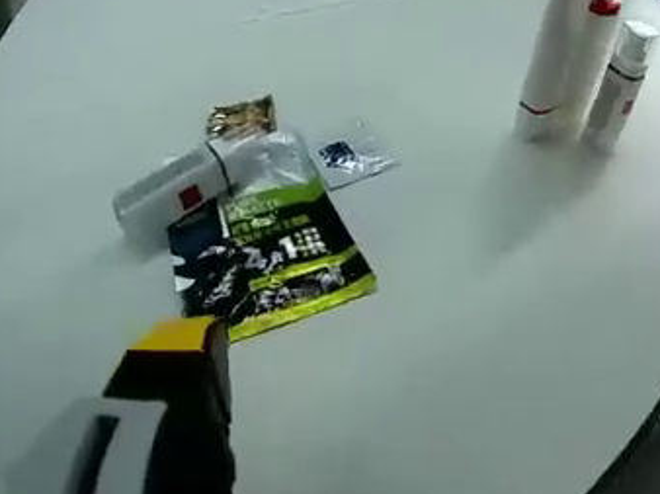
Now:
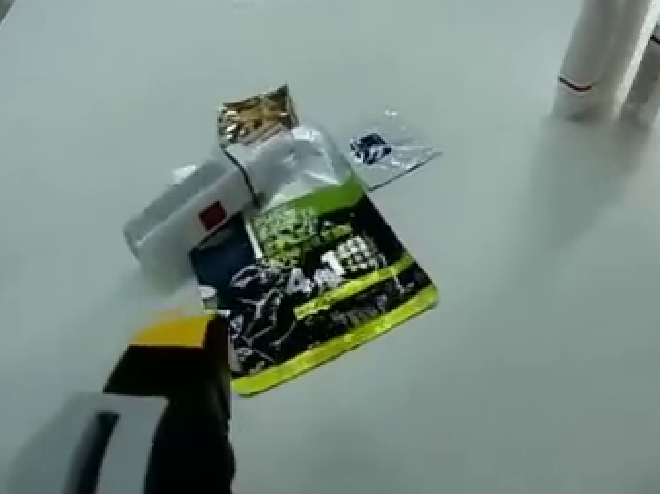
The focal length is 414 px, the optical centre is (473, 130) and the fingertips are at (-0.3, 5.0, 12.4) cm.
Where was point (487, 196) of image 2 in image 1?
[437, 203]
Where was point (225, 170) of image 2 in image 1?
[205, 160]
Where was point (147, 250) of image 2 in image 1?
[131, 220]
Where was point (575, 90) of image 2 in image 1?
[533, 114]
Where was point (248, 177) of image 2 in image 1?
[225, 168]
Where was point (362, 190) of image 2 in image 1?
[323, 189]
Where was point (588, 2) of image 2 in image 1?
[543, 31]
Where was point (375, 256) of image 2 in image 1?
[326, 245]
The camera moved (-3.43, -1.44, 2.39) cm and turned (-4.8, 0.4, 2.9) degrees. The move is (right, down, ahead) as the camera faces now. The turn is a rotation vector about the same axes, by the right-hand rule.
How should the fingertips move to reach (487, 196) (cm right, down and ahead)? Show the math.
Same point in image 1: (437, 203)
Lens distortion: small
Corrected for the turn = (437, 203) rotated by (4.8, -0.4, -2.9) degrees = (437, 169)
Shift in x = 437 - 487 = -50 px
Pixels from centre = 437 - 473 = -36 px
Depth = (focal length * move right - pixels from centre * move ahead) / shift = (414 * (-3.43) - (-36) * 2.39) / (-50) = (-1420.02 - (-86.04)) / (-50) = -1333.98 / (-50) = 26.7 cm
Right of the camera = (x - centre x) * depth / focal length = (487 - 473) * 26.7 / 414 = 0.9 cm
Down from the camera = (y - centre y) * depth / focal length = (196 - 130) * 26.7 / 414 = 4.3 cm
Offset = (right, down, depth) - fingertips = (0.9, 4.3, 26.7) - (-0.3, 5.0, 12.4) = (1.2, -0.7, 14.3) cm
Between the fingers? no
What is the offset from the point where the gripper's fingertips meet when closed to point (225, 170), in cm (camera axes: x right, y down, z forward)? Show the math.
Same point in image 1: (205, 160)
Lens distortion: significant, but it mostly cancels in the depth
Corrected for the turn = (205, 160) rotated by (4.8, -0.4, -2.9) degrees = (203, 139)
Shift in y = 139 - 170 = -31 px
Pixels from centre = 139 - 130 = 9 px
Depth = (focal length * move down - pixels from centre * move ahead) / shift = (414 * (-1.44) - 9 * 2.39) / (-31) = (-596.16 - 21.51) / (-31) = -617.67 / (-31) = 19.9 cm
Right of the camera ≈ -13.8 cm
Down from the camera ≈ 2.3 cm
Offset = (right, down, depth) - fingertips = (-13.8, 2.3, 19.9) - (-0.3, 5.0, 12.4) = (-13.5, -2.7, 7.5) cm
Between the fingers? no
